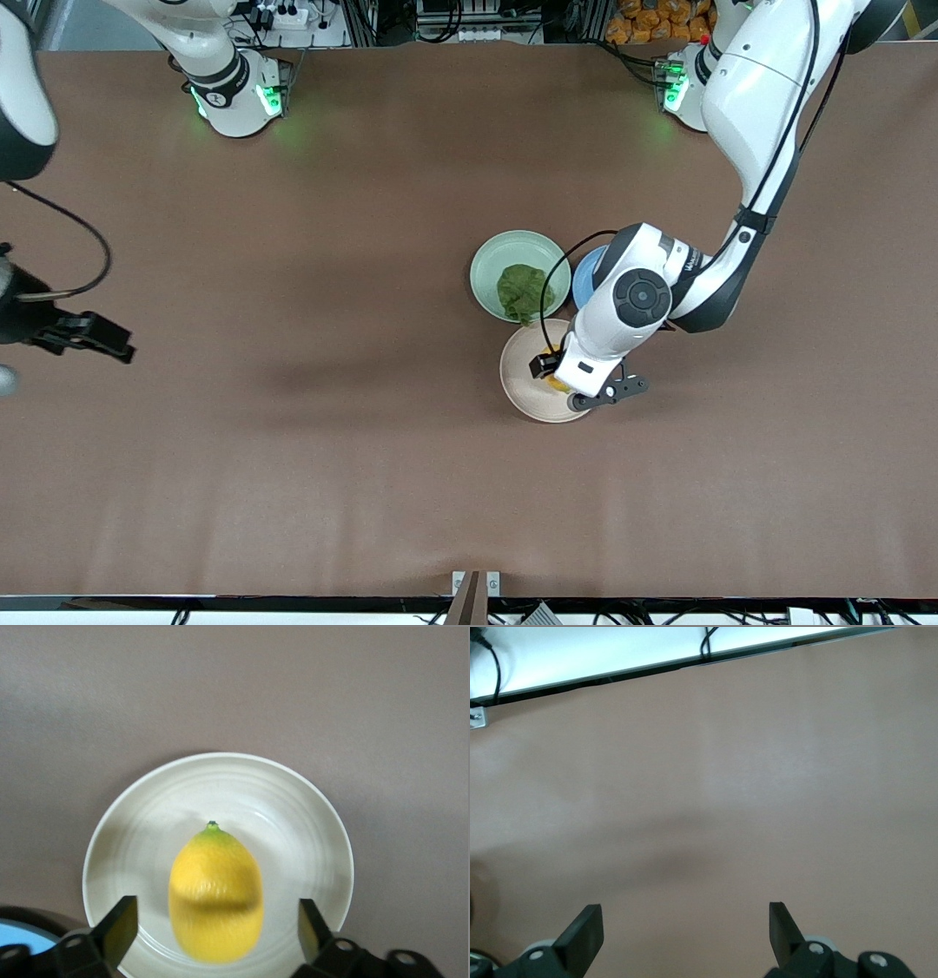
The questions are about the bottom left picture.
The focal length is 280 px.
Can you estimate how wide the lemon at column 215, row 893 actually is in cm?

Roughly 5.8 cm.

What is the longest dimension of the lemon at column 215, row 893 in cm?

Roughly 8.7 cm.

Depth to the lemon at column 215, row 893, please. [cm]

Roughly 16.1 cm.

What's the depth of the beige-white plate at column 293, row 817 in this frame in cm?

Roughly 21.4 cm.

